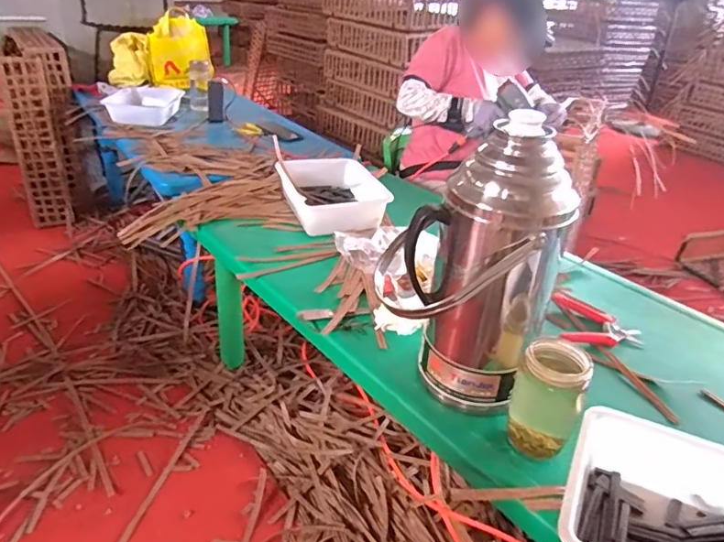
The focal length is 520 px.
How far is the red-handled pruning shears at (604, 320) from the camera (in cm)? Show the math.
Opposite edges: (552, 300), (641, 343)
Actual span across the line of sight ≈ 17.0 cm
Apparent span = √((641 - 552)² + (343 - 300)²) = 99 px
Depth = focal length × actual span / apparent span = 520 × 17.0 / 99 = 89.3 cm
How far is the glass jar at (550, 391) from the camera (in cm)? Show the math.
Opposite edges: (562, 340), (532, 457)
Actual span across the line of sight ≈ 14.8 cm
Apparent span = √((562 - 532)² + (457 - 340)²) = 121 px
Depth = focal length × actual span / apparent span = 520 × 14.8 / 121 = 63.6 cm
